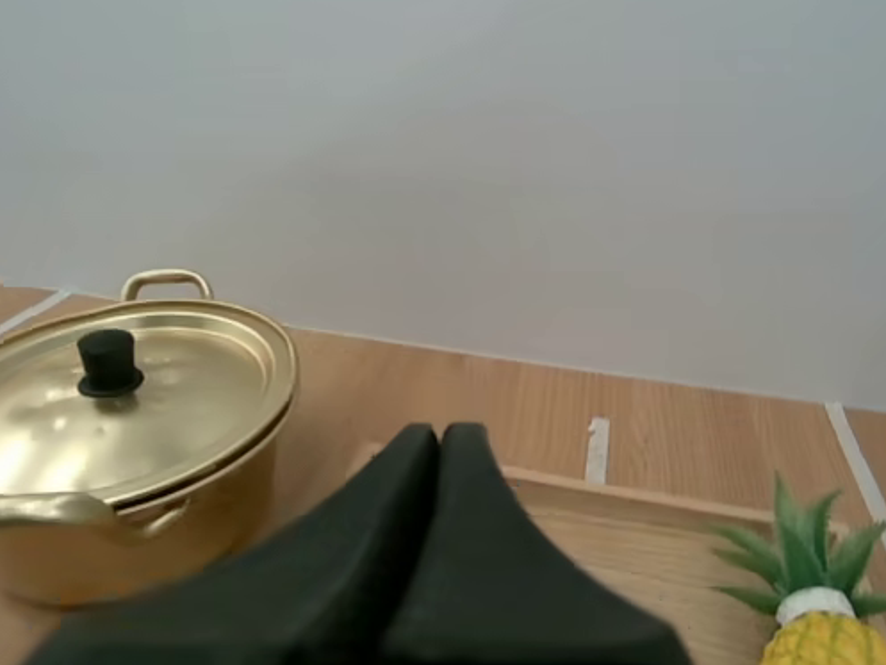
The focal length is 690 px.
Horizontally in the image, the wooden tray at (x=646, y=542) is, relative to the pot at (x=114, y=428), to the right.
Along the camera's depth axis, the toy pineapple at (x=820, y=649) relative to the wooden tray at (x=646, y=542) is closer.
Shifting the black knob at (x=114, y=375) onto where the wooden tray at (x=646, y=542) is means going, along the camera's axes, 254 mm right, 90 mm down and 31 mm forward.
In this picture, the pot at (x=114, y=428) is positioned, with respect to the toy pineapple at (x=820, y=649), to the left.
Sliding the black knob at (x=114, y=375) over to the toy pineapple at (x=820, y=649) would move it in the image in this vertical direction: down.
